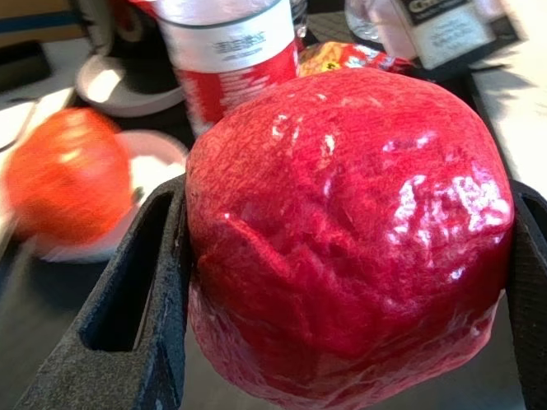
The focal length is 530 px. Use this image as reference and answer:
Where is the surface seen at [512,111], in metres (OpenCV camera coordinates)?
(0.173, -0.068, 0.380)

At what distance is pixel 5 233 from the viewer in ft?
1.189

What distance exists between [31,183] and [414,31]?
28.9 cm

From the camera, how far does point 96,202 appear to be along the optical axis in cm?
31.7

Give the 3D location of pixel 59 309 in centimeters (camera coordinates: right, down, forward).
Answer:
(-12.3, 6.0, 31.6)

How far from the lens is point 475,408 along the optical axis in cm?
24.6

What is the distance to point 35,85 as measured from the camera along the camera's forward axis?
20.03 inches

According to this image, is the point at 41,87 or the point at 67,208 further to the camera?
the point at 41,87

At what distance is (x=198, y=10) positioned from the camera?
0.256m

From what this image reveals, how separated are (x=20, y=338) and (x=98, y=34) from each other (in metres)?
0.254

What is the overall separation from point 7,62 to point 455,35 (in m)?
0.386

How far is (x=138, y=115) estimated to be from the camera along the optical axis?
17.37 inches

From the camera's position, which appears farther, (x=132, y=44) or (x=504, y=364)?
(x=132, y=44)

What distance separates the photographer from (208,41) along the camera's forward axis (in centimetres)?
26.5

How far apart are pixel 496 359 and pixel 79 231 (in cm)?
23.5

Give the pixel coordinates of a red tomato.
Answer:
(348, 240)

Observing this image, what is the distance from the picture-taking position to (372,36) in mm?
438
